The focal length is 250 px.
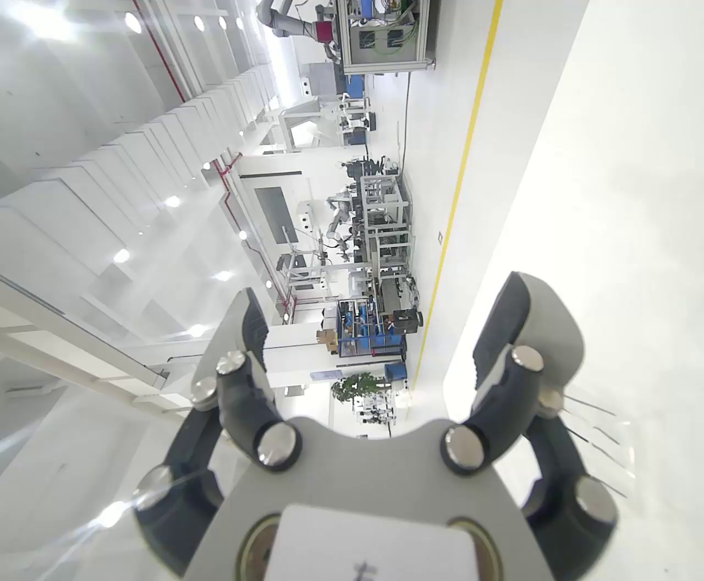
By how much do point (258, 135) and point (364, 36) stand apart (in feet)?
16.733

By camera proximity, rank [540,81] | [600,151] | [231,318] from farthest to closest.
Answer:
[540,81]
[600,151]
[231,318]

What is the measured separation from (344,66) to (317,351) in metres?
5.044

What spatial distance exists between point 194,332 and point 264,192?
4.002 metres

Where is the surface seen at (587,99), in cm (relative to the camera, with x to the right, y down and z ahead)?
(20.7, -16.6, 23.6)

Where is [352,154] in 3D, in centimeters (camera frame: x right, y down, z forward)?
(-57.0, -329.0, 684.2)

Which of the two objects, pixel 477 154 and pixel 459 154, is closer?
pixel 477 154

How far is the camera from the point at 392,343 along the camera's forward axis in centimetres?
541.0

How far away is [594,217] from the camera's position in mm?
240

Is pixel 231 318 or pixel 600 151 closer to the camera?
pixel 231 318

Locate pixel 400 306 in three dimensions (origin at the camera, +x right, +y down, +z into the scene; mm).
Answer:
(530, 662, 4749)

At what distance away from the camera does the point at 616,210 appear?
218 mm

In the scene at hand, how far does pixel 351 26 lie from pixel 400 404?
673.9 cm

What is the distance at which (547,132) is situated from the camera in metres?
0.290

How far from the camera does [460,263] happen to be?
7.715 ft

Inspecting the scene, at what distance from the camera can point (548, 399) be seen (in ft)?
0.243

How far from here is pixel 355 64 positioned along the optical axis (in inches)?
100.43

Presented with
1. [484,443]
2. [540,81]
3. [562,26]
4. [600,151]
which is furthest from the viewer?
[540,81]

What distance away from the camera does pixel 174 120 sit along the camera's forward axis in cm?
370.4

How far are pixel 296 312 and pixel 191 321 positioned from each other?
2.642 m

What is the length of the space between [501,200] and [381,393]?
18.214 feet

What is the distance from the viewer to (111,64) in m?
3.369

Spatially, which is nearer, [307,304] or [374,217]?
[374,217]
